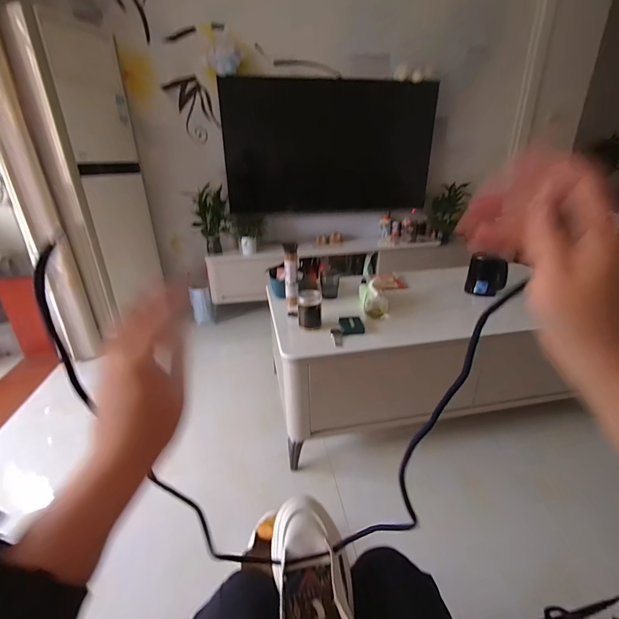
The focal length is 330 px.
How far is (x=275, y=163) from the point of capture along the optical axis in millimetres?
2515

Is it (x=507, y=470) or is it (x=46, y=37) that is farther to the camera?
(x=46, y=37)

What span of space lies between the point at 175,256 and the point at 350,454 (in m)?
1.842

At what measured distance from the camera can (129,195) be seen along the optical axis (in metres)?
1.988

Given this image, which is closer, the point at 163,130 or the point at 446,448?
the point at 446,448

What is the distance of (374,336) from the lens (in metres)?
1.230

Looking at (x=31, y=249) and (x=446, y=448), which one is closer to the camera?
(x=446, y=448)

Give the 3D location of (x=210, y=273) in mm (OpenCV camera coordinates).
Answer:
(-692, -254, 2351)

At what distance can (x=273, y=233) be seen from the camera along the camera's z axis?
8.049ft

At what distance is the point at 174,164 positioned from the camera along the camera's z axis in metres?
2.256

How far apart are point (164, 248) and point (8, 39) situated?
120.5cm

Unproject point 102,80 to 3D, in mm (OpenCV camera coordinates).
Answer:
(-1060, -1172, 1715)

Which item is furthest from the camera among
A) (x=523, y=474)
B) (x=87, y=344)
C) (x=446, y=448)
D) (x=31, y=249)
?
(x=87, y=344)

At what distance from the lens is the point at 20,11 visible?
1396mm

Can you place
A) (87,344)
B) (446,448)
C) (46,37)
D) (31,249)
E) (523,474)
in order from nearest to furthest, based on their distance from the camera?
(523,474) < (446,448) < (46,37) < (31,249) < (87,344)

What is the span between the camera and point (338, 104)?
2.381m

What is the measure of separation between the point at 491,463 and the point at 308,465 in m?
0.680

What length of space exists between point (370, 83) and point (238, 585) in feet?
8.821

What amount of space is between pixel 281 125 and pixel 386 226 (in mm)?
1124

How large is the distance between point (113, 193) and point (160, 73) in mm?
825

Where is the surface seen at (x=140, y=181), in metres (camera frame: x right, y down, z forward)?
(-1.023, -0.773, 2.022)

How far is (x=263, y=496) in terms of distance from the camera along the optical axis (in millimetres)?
1257

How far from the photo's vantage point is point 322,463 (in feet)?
4.300
